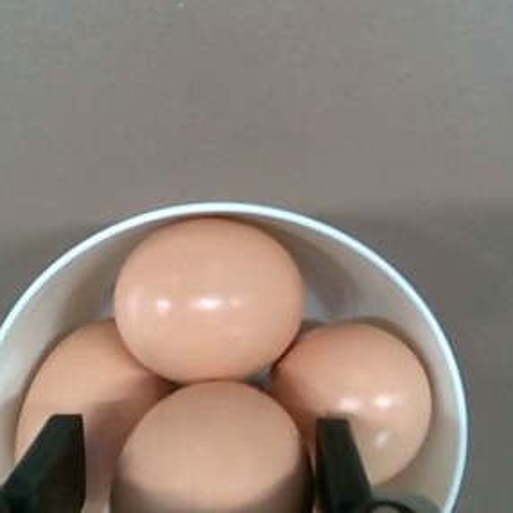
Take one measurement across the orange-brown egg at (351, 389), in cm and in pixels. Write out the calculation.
Actual span ≈ 4.0 cm
Edges: (289, 348), (425, 438)
Span in the image = √((425 − 289)² + (438 − 348)²) = 163 px
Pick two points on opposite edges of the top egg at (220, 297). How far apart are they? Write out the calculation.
Actual span ≈ 4.7 cm
Edges: (113, 305), (303, 292)
Span in the image = √((303 − 113)² + (305 − 292)²) = 190 px
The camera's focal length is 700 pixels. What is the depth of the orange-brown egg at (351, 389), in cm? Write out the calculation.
Depth = focal length × actual span / span in the image = 700 × 4.0 / 163 = 17.2 cm
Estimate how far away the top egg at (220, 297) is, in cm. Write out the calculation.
Depth = focal length × actual span / span in the image = 700 × 4.7 / 190 = 17.3 cm
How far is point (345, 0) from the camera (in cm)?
19.8
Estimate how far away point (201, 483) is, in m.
0.138
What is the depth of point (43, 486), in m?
0.130
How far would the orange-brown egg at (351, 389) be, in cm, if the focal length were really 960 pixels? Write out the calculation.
Depth = focal length × actual span / span in the image = 960 × 4.0 / 163 = 23.6 cm
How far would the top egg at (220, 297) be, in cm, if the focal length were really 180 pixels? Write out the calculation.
Depth = focal length × actual span / span in the image = 180 × 4.7 / 190 = 4.5 cm
